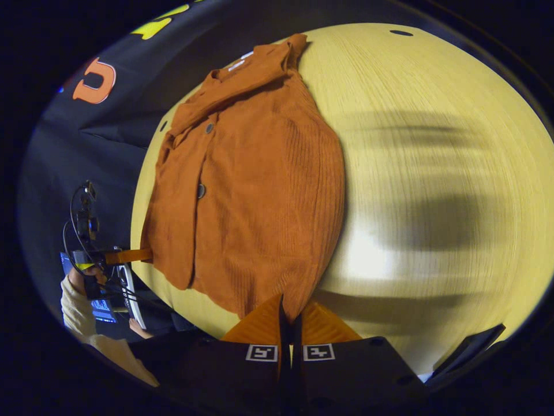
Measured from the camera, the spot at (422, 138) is 11.5 centimeters away.
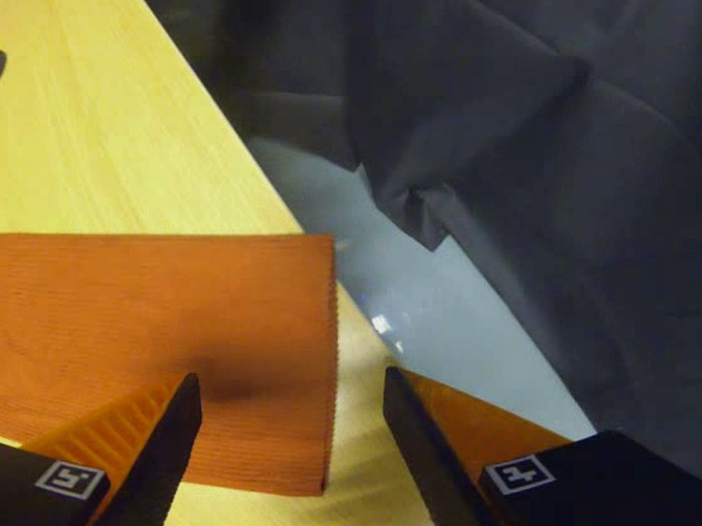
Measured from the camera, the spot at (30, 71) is 18.6 centimeters away.
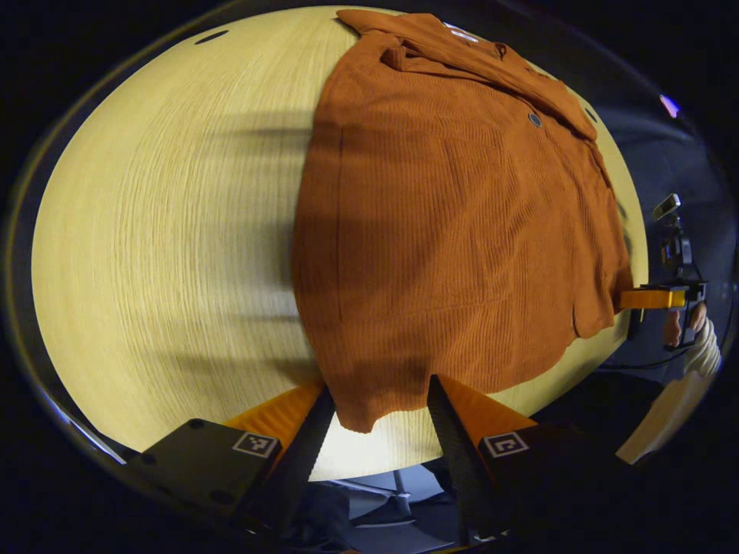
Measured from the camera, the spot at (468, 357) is 15.3 centimeters away.
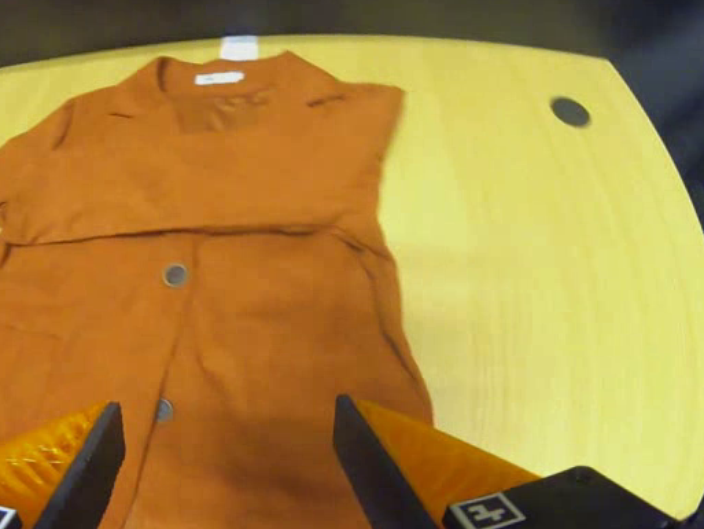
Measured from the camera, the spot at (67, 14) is 40.1 centimeters away.
